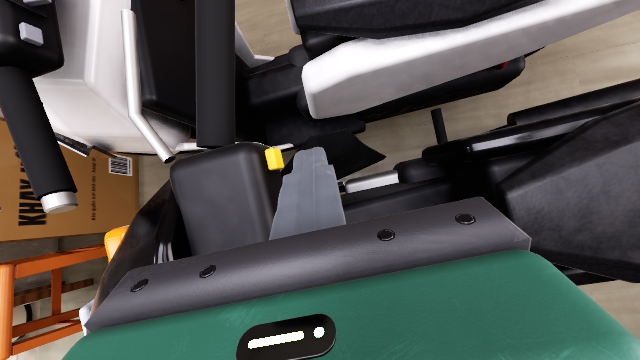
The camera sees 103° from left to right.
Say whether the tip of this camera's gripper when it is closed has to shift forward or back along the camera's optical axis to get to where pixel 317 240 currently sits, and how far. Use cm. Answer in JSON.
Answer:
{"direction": "back", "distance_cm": 11.3}

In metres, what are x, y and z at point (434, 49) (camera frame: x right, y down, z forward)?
(0.224, -0.255, 0.499)

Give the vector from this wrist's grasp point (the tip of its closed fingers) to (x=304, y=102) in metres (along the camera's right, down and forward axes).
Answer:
(-0.046, -0.244, 0.658)

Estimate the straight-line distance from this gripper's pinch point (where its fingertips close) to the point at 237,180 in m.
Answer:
0.06

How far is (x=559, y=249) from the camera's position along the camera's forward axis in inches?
15.52

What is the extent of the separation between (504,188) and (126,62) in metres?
0.53

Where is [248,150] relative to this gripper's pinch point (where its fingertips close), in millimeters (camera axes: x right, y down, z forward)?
(-51, -12, 17)

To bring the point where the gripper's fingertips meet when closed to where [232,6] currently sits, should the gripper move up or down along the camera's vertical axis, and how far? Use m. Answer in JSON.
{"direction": "up", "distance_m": 0.147}

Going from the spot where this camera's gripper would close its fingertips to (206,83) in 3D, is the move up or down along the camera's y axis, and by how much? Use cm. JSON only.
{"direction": "up", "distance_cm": 7.2}

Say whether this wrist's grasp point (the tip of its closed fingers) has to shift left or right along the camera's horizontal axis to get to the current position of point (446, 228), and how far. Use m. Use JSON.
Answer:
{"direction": "right", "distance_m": 0.038}

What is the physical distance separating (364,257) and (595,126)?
527mm

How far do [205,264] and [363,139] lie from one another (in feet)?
3.85

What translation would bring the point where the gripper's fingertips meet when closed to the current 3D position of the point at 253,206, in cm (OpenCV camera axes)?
(-4.7, 3.2, 1.6)

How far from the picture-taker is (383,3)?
0.45 metres

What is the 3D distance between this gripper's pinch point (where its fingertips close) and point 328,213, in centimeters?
8.7

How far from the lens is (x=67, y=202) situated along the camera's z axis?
11.12 inches

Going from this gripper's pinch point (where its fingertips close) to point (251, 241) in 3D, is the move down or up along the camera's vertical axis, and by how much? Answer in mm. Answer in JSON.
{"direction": "down", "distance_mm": 60}

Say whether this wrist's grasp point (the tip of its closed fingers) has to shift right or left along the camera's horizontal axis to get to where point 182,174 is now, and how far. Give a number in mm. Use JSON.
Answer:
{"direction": "left", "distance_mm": 106}

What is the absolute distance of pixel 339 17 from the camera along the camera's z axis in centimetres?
47.9

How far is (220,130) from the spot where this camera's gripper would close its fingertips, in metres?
0.10
